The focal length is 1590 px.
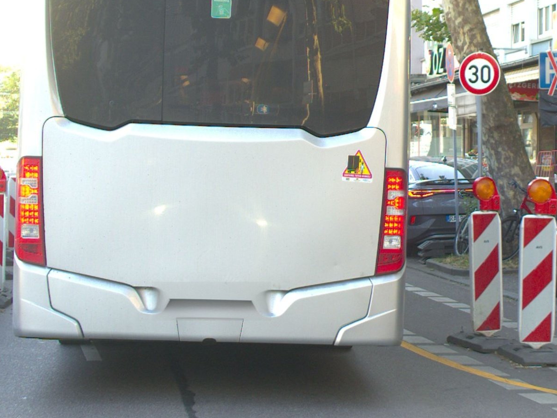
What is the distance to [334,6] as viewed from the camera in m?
9.80

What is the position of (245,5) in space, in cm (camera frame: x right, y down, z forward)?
(-20, -124, 979)

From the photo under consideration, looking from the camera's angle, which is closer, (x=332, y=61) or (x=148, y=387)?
(x=332, y=61)

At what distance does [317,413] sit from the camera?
10.1 metres

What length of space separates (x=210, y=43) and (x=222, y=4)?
0.81ft

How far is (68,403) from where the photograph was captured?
10.2 metres

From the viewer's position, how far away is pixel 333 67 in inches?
385

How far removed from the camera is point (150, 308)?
32.3ft

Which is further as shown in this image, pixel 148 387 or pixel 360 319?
pixel 148 387

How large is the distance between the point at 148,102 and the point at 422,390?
9.88 feet

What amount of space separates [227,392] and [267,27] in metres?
2.57

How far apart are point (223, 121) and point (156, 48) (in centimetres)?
60

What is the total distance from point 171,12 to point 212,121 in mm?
705

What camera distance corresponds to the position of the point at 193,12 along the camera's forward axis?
32.0ft

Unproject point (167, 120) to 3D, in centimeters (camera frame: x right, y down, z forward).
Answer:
(-68, -53, 976)

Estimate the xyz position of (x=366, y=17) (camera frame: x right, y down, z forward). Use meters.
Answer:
(0.55, -1.18, 9.87)

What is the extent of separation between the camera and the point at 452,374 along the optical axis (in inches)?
476

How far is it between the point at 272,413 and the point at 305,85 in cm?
205

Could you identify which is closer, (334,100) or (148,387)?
(334,100)

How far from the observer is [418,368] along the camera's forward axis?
1234 centimetres

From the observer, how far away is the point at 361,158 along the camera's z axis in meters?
9.82
